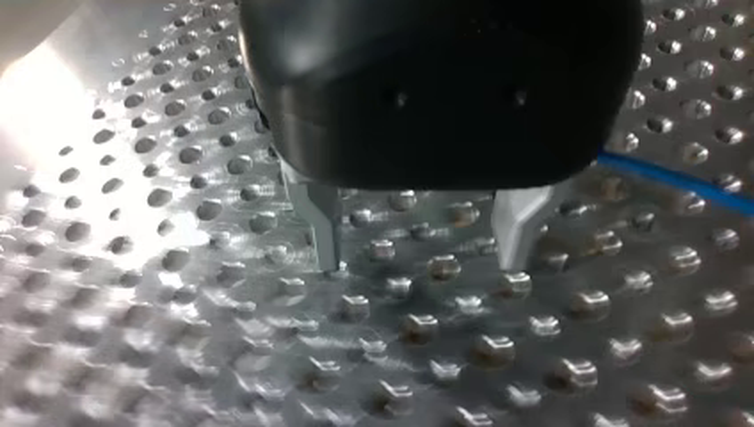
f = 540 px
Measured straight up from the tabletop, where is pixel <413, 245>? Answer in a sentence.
Its height is 0.0 centimetres.
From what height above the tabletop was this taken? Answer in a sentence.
It's 13.4 centimetres up.
